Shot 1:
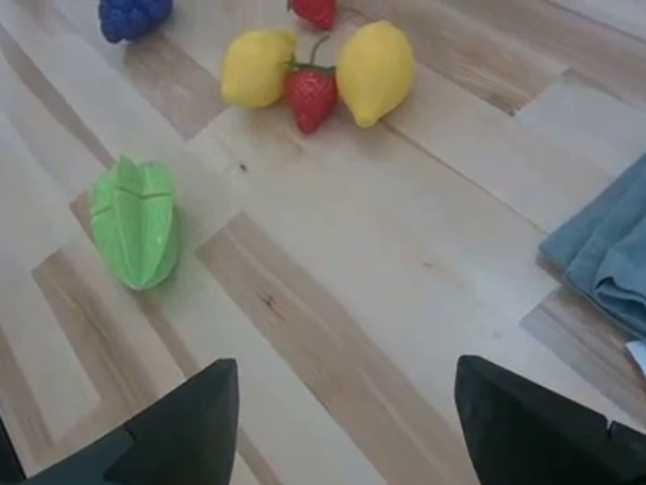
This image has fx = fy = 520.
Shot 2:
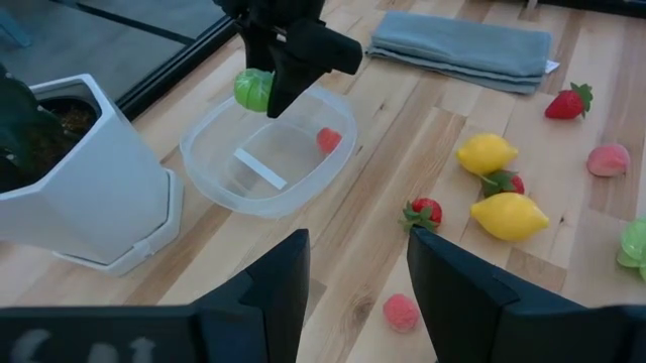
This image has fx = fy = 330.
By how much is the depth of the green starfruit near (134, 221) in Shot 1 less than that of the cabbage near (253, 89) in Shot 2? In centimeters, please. 5.1
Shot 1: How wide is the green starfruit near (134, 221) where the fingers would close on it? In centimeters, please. 5.0
